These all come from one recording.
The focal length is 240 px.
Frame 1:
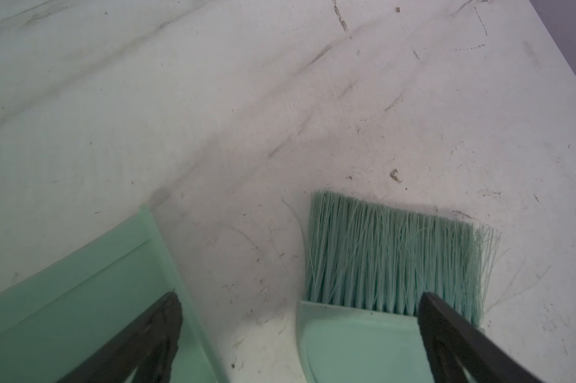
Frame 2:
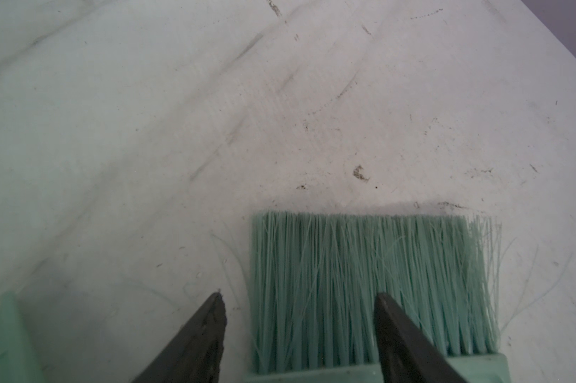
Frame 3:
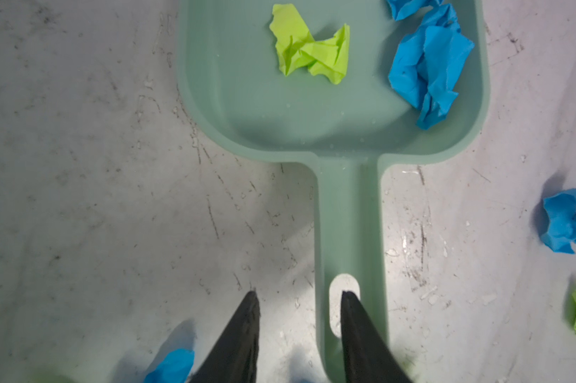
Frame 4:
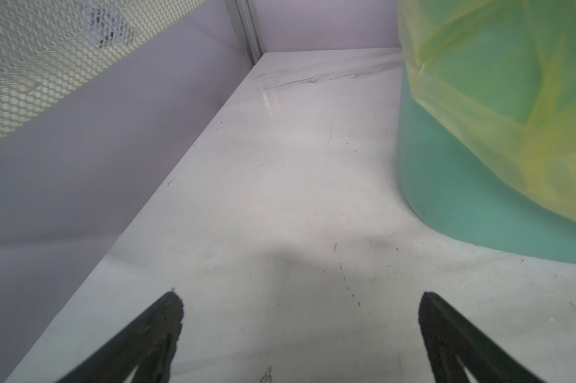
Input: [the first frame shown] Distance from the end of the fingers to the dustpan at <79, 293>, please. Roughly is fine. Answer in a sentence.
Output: Measured from the fingertips, the dustpan at <79, 293> is 11 centimeters away.
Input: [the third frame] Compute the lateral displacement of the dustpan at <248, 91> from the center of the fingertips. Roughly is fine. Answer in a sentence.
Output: To line the gripper up with the dustpan at <248, 91>, it needs to move 3 centimeters to the left.
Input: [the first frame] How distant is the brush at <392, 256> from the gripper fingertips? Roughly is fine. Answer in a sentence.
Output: The brush at <392, 256> is located 9 centimeters from the end effector's fingertips.
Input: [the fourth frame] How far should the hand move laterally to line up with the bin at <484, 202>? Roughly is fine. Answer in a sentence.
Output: The sideways correction needed to align the end effector with the bin at <484, 202> is 10 centimeters to the right.
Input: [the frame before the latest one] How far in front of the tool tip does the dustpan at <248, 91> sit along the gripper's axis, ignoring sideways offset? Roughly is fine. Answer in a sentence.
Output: The approach-axis offset between the TCP and the dustpan at <248, 91> is 7 centimeters.
